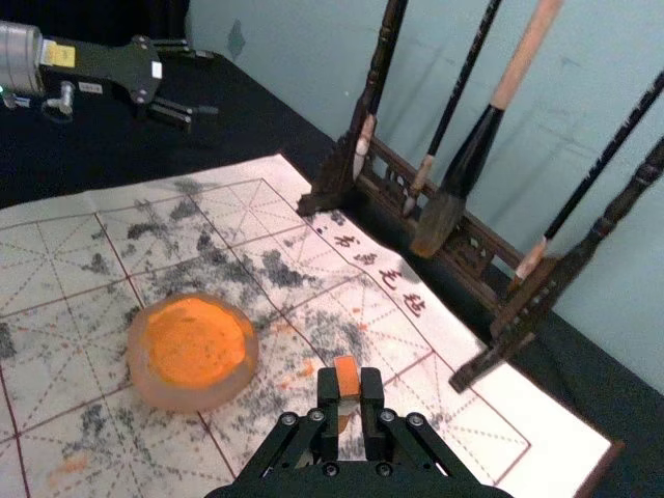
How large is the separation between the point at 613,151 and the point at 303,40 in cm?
51.9

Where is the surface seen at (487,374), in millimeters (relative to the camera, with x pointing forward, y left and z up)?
(350, -136, -107)

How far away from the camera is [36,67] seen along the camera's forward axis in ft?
1.11

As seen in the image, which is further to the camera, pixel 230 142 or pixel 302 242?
pixel 230 142

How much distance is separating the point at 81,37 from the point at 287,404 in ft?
3.10

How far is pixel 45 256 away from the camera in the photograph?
35.5 centimetres

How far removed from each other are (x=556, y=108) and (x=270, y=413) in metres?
0.37

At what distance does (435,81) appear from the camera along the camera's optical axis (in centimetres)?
48.1

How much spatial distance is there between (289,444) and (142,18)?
40.13 inches

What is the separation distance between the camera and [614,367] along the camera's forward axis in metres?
0.39

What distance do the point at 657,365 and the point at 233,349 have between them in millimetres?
380

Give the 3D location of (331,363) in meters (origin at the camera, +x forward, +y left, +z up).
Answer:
(0.327, -0.002, -0.092)

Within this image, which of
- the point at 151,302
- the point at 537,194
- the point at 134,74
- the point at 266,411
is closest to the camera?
the point at 266,411

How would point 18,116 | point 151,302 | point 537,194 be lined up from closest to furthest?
point 151,302, point 537,194, point 18,116

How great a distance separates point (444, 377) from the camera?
0.34 meters

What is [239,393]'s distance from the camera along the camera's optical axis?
29.7 cm

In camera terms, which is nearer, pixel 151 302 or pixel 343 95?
pixel 151 302

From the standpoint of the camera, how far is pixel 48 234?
37.3 cm

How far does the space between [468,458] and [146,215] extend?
37.0 centimetres

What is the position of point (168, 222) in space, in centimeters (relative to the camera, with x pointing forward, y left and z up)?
(42.3, 16.7, 2.8)

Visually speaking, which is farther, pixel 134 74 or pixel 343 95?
pixel 343 95

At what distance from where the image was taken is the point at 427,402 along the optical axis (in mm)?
322

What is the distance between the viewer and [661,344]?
366mm
